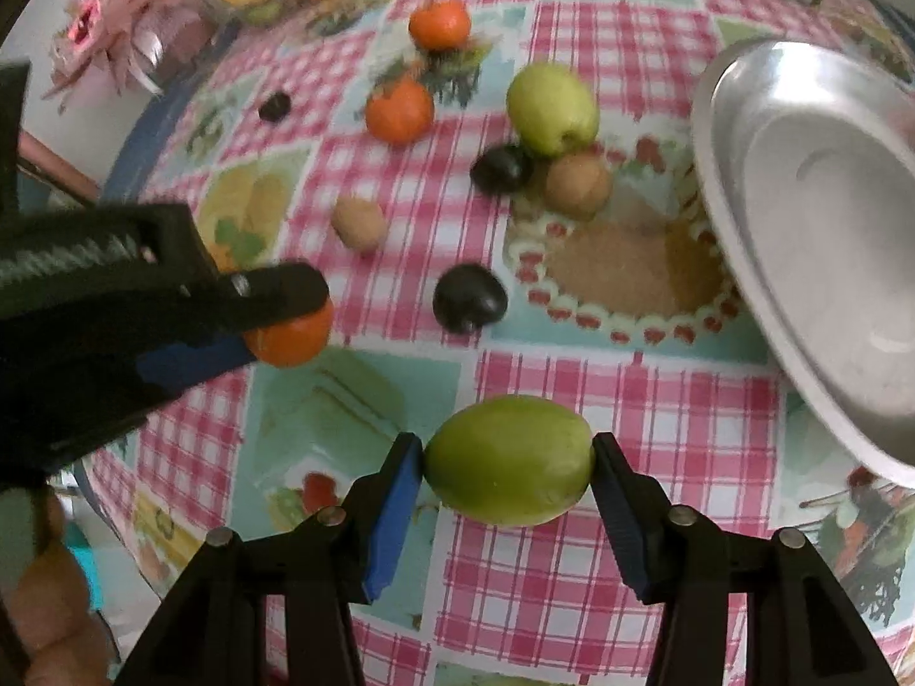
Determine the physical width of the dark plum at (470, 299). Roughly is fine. I'd say 3 centimeters.
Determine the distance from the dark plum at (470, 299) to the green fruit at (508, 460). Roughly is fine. Around 6 centimeters.
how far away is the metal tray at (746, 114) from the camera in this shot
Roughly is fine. It's 14 centimeters away.
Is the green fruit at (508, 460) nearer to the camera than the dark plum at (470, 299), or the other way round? The green fruit, I think.
